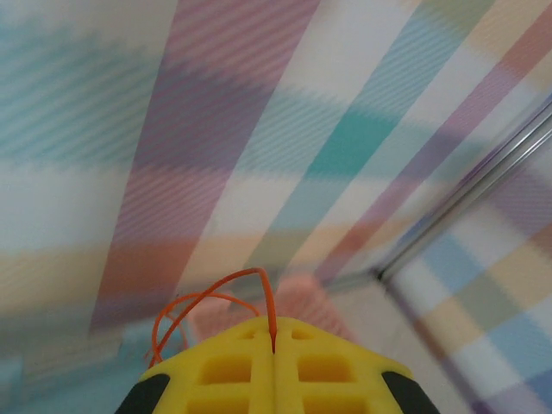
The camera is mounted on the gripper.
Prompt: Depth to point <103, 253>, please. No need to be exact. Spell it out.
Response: thirty centimetres

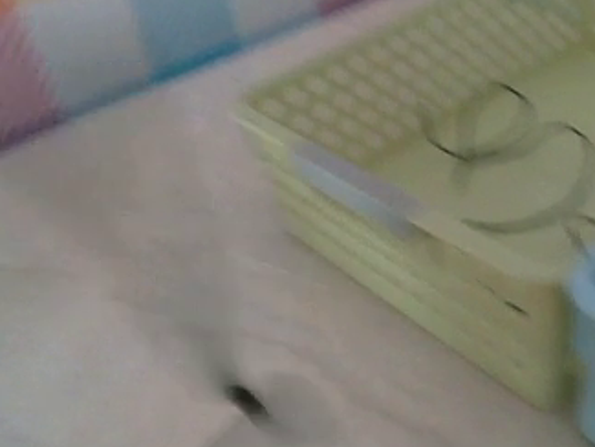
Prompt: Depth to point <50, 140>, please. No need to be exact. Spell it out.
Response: fifty-six centimetres

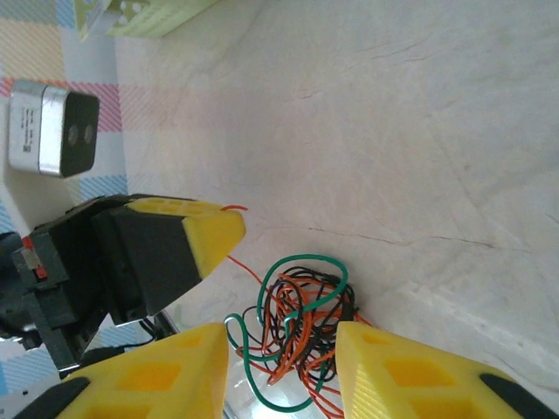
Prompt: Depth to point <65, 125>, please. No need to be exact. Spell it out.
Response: sixteen centimetres

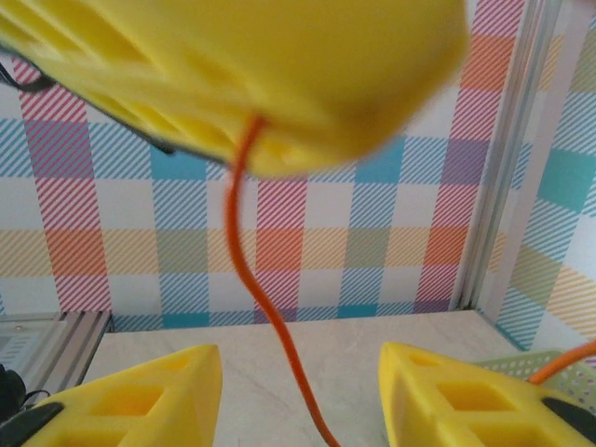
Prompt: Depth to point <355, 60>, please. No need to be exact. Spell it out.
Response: three centimetres

